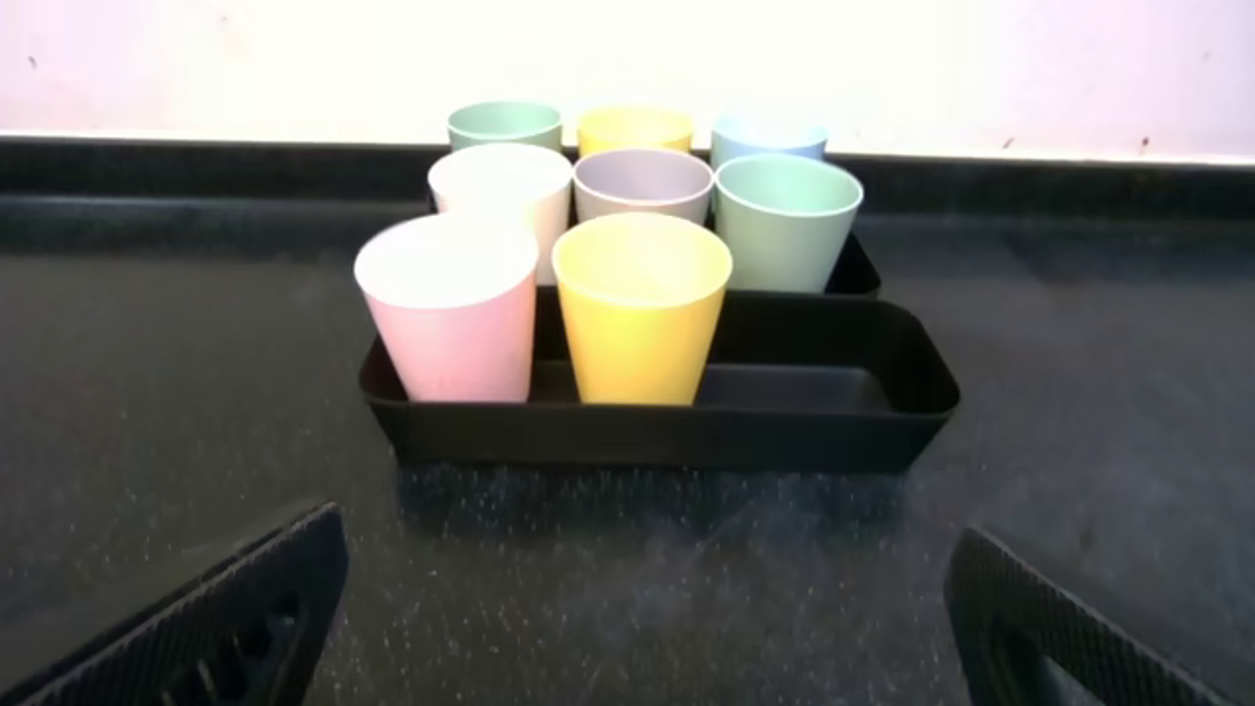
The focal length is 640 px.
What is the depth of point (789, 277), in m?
0.325
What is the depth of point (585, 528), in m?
0.262
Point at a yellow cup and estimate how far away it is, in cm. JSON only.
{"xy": [638, 306], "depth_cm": 23.8}
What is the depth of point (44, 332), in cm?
36.5
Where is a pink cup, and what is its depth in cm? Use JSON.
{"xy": [453, 310], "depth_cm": 23.9}
